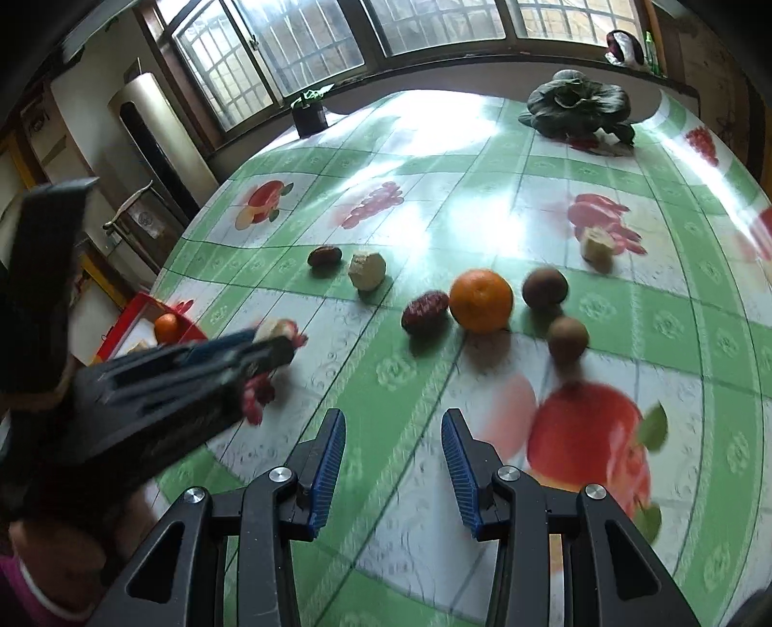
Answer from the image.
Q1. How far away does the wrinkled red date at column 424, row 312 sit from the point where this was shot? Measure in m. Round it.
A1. 0.16 meters

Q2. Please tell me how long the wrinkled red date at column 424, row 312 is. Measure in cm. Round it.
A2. 3 centimeters

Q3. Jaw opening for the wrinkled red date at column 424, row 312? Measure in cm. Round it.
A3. 2 centimeters

